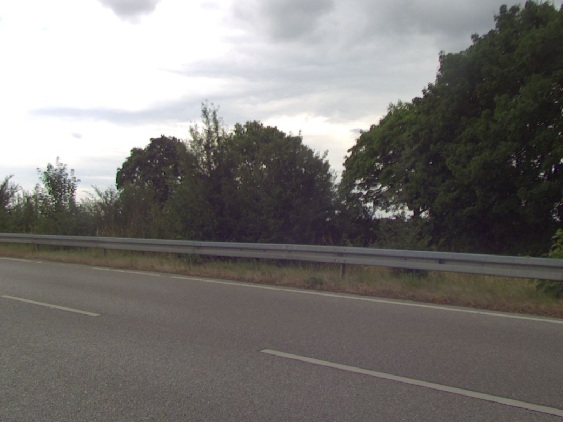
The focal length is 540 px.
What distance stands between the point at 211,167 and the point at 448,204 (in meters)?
10.5

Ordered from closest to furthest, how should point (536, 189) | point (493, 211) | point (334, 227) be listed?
1. point (334, 227)
2. point (536, 189)
3. point (493, 211)

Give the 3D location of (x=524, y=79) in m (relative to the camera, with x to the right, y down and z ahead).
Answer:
(9.39, -4.97, 21.65)

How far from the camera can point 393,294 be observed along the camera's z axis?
9223mm

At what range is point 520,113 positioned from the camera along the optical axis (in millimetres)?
19180

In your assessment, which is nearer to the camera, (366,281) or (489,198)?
(366,281)

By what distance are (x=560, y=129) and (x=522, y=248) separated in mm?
4880

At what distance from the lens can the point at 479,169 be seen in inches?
783

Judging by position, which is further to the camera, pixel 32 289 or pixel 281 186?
pixel 281 186

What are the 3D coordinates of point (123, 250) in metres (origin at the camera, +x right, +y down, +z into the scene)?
(-4.37, 1.06, 14.60)

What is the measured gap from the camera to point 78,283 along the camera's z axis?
11.1 meters

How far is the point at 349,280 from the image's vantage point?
10.2 m

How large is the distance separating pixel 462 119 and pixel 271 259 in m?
13.2

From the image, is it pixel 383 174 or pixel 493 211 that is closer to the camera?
pixel 493 211

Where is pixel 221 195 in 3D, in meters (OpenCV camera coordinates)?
(-1.78, -0.43, 15.74)

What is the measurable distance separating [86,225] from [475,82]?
1615 centimetres

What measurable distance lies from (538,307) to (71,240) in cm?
1316

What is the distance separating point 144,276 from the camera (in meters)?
12.4

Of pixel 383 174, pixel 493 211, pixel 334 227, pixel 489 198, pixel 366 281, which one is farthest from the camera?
pixel 383 174

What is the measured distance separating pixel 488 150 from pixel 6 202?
2450 cm

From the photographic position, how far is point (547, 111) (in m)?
19.6

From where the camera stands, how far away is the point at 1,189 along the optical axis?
27707 mm

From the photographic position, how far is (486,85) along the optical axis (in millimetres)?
21344
